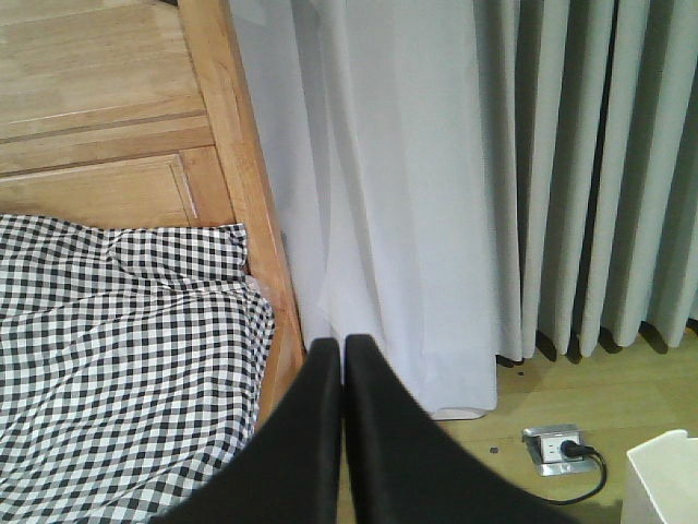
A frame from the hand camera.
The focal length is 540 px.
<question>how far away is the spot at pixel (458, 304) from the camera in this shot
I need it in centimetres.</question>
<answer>Roughly 111.0 centimetres from the viewpoint.</answer>
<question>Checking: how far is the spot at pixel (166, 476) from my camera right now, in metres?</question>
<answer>Somewhere near 0.595 metres.</answer>
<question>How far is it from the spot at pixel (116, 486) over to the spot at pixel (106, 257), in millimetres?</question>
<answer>430 millimetres</answer>
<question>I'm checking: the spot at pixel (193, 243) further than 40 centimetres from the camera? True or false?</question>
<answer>True.</answer>
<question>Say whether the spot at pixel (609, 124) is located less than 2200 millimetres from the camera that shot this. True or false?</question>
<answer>True.</answer>
